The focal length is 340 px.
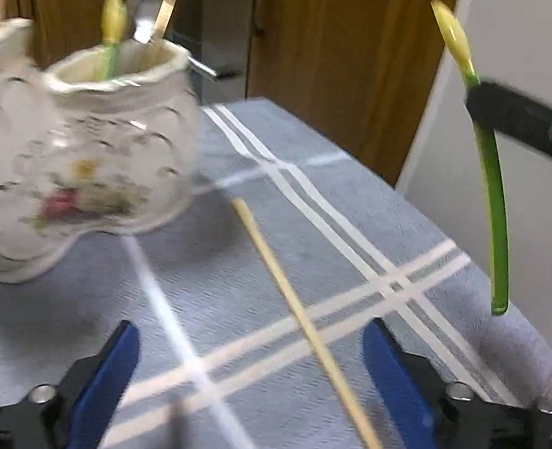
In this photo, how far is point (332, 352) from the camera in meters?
0.155

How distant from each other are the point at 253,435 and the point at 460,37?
186mm

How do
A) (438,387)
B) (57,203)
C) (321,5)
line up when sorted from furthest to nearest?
(321,5)
(57,203)
(438,387)

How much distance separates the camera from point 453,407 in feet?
0.215

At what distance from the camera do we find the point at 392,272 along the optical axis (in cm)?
19.6

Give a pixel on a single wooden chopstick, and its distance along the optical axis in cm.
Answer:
(317, 345), 15.7 cm

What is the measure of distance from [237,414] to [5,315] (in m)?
0.137

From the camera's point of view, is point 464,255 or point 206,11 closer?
point 464,255

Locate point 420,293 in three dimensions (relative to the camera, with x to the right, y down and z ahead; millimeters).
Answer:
(88, 40, 187)

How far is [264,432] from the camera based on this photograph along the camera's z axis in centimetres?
12.4

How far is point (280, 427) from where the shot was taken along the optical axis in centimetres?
12.6

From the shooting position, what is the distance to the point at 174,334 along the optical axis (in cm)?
15.2

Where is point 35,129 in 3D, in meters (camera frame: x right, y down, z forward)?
(-0.106, -0.044, 0.118)

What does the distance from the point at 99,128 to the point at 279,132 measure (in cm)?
18.3

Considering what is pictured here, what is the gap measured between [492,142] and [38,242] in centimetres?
21.9

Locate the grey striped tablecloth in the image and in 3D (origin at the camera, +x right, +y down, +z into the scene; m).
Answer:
(362, 186), at (0.067, -0.030, 0.253)

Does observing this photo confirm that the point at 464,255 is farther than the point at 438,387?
Yes

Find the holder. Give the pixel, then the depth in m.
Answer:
[44,163], 0.126 m

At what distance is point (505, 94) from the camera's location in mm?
97

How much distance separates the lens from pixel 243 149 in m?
0.264
